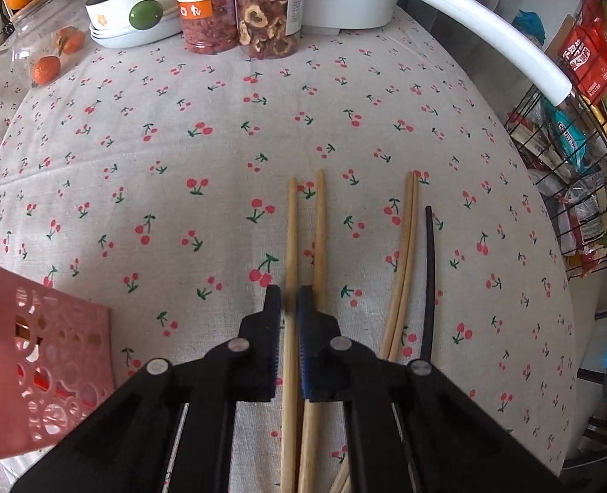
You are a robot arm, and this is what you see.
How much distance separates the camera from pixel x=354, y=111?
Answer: 17.6 centimetres
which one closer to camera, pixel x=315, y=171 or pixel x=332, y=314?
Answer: pixel x=332, y=314
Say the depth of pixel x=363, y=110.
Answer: 17.7 centimetres
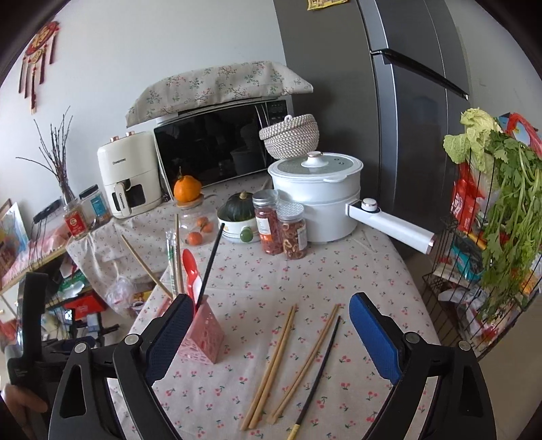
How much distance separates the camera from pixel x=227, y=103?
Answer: 54.6 centimetres
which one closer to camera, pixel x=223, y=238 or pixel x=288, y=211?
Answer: pixel x=288, y=211
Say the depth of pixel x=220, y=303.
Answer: 39.6 centimetres
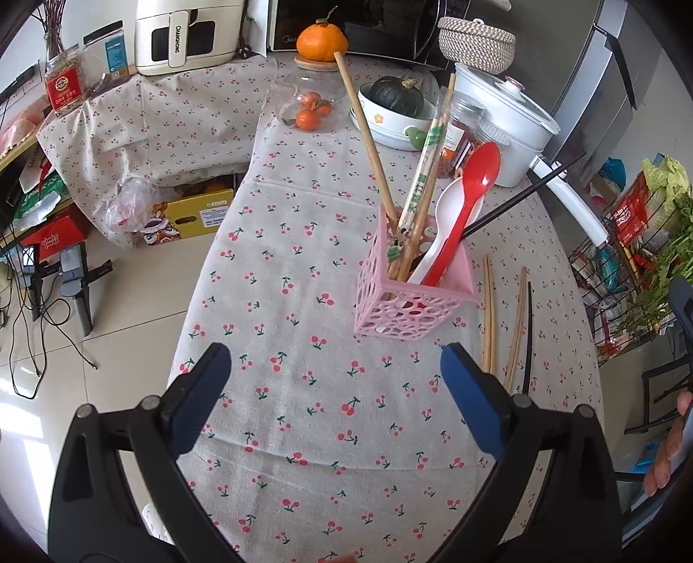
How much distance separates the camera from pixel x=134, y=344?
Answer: 46.6 centimetres
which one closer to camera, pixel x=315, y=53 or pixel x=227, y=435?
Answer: pixel x=227, y=435
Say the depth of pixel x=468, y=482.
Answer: 17.4 centimetres
